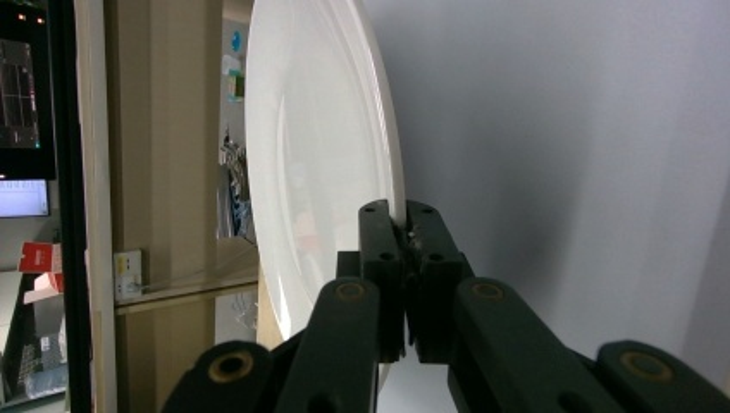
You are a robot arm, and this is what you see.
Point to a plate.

(317, 164)

